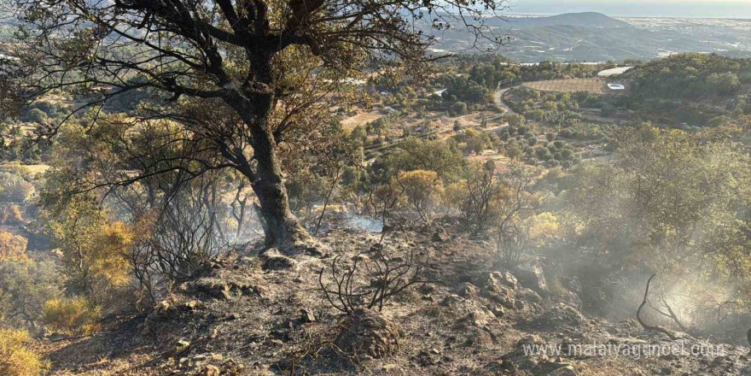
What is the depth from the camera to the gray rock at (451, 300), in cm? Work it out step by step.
Edges: (440, 304), (461, 296)
Actual size parallel to the image plane ≈ 34.8 cm
Apparent size = √((461 − 440)² + (304 − 296)²) = 22 px
Focal length ≈ 370 px
Distance from the camera = focal length × actual size ÷ apparent size = 370 × 34.8 ÷ 22 = 585.3 cm
